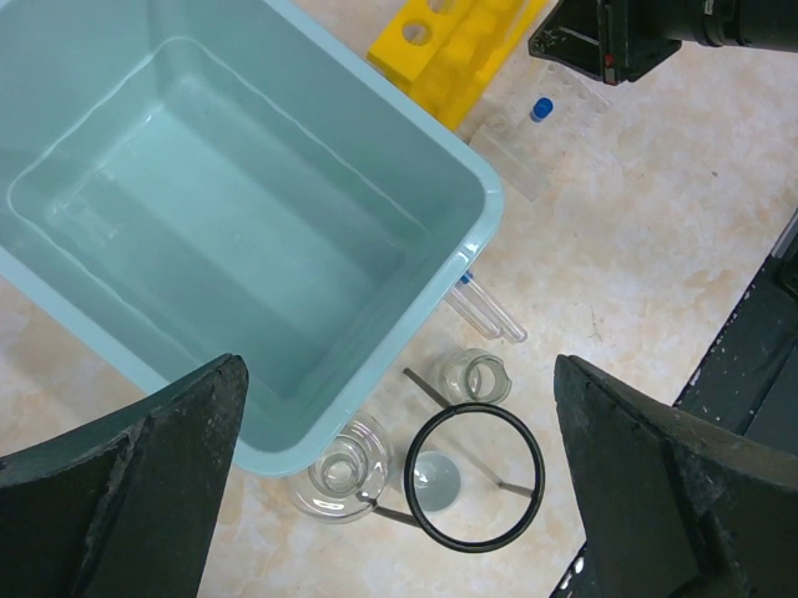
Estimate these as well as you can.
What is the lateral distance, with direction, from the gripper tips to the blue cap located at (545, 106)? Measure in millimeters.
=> The TCP must translate sideways to align with the blue cap located at (545, 106), by 133 millimeters to the right.
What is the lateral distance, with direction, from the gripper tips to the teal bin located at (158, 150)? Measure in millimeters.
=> The TCP must translate sideways to align with the teal bin located at (158, 150), by 190 millimeters to the left.
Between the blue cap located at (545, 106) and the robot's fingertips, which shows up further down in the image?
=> The robot's fingertips are further down in the image.
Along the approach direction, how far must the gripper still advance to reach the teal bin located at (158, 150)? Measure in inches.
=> Ignoring sideways offset, the teal bin located at (158, 150) is ahead of the fingertips along the approach axis by 11.1 inches.
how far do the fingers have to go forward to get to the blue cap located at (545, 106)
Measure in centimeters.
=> Looking down the gripper's axis, the fingertips are behind the blue cap located at (545, 106) by 36.5 centimeters.
